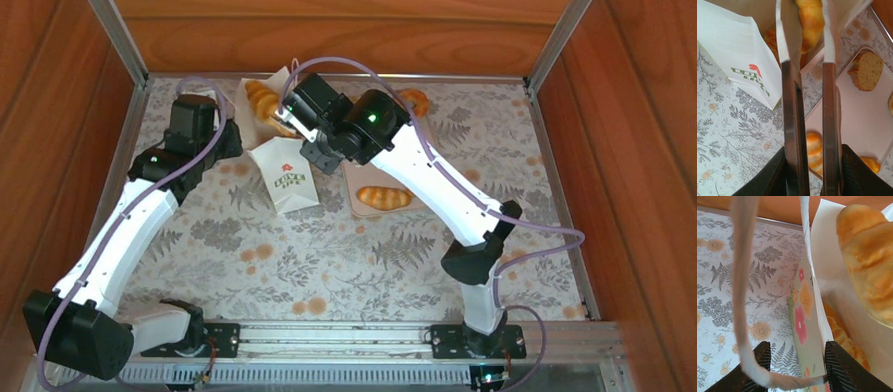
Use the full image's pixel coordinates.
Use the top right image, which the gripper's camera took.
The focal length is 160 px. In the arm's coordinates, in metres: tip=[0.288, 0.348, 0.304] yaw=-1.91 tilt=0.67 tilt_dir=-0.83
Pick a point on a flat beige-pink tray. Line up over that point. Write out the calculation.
Flat beige-pink tray: at (863, 122)
Going straight down, the gripper lands at: (814, 152)
Error right in the image: about 0.263 m
Error up in the image: about 0.002 m
Image right, in the arm's axes = (cos(yaw), sin(yaw)) = (cos(-1.91), sin(-1.91)) = (-0.333, -0.943)
Image up, in the arm's axes = (-sin(yaw), cos(yaw)) = (0.943, -0.333)
Move = error right * image right + error up * image up = 0.263 * (-0.333, -0.943) + 0.002 * (0.943, -0.333) = (-0.086, -0.249) m
Goal = tip + move = (0.288, 0.348) + (-0.086, -0.249) = (0.202, 0.099) m
Distance to move = sqrt((-0.086)^2 + (-0.249)^2) = 0.263 m
Already lined up (within 0.02 m)? 0.263 >= 0.02, so no
